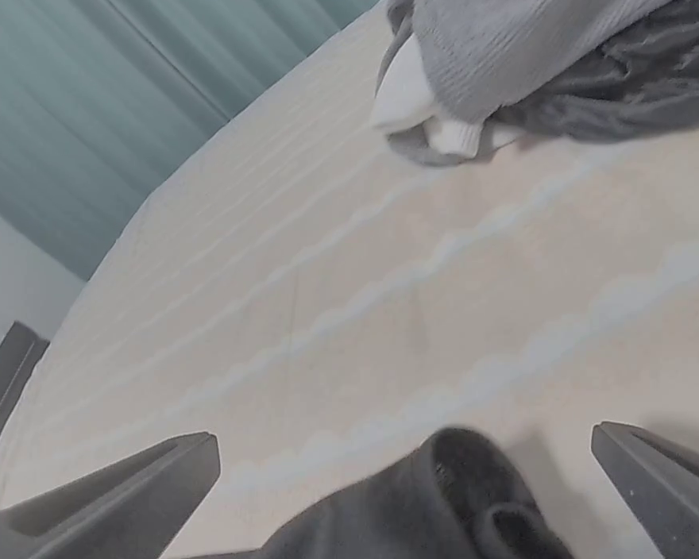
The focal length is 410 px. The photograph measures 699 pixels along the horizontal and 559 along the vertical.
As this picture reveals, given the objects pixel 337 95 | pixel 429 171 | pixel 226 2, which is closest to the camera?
pixel 429 171

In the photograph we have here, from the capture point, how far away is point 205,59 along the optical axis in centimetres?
143.2

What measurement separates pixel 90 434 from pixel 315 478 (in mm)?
368

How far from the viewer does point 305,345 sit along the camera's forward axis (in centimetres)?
24.3

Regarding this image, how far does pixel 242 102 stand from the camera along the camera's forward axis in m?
1.56

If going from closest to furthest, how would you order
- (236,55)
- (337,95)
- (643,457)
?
(643,457), (337,95), (236,55)

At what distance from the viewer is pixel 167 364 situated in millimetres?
371

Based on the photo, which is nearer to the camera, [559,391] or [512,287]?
[559,391]

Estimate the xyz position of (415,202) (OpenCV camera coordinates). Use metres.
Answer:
(0.041, -0.048, 0.253)

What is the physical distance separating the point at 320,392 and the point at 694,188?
0.635 feet

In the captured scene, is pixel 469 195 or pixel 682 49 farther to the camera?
pixel 469 195

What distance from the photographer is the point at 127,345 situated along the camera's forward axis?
19.68 inches

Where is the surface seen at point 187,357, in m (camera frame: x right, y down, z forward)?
(-0.141, 0.069, 0.349)

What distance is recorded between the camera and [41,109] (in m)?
1.61

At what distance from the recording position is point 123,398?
404mm

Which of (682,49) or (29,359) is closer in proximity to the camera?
(682,49)

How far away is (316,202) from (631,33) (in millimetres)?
270

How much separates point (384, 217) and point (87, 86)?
189.0 centimetres

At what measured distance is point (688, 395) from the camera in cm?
9.6

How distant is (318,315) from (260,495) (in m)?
0.11

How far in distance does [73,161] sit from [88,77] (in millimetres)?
491

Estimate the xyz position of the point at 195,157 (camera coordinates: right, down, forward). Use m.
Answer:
(-0.505, -0.383, 1.269)

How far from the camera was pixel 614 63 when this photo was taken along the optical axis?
0.486 feet
